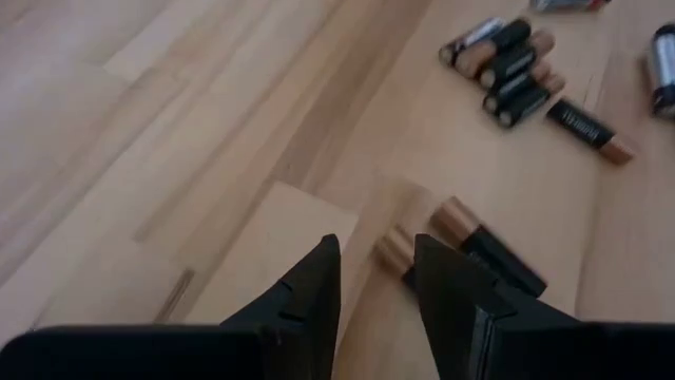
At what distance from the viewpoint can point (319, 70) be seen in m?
0.186

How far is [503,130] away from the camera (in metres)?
0.173

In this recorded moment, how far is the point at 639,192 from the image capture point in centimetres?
16.0

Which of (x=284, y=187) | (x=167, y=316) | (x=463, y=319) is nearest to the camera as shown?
(x=463, y=319)

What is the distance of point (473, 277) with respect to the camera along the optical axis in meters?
0.075

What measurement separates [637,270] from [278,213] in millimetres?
154

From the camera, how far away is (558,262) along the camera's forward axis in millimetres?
143

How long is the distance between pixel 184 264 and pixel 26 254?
0.207 feet

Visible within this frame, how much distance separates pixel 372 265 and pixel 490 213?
2.32 inches

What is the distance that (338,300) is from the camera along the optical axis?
9.2 cm

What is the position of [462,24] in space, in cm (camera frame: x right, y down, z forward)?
(7.5, -10.3, 20.7)

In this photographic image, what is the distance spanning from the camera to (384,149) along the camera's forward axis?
0.165 m

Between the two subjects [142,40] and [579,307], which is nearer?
[579,307]

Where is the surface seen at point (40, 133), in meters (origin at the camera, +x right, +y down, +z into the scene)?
(-0.143, -0.028, 0.161)

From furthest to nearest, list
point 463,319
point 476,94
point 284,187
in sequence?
point 476,94, point 284,187, point 463,319

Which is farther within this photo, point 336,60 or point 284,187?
point 336,60

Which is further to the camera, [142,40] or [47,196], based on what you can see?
[142,40]

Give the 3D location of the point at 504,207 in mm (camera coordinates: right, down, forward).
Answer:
(75, 7, 154)

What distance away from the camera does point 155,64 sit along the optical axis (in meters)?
0.183

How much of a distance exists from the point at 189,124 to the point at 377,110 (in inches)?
3.69

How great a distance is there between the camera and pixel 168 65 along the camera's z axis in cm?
18.3

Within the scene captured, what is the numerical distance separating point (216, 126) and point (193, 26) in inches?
2.95

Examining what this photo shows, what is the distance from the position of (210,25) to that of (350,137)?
112mm
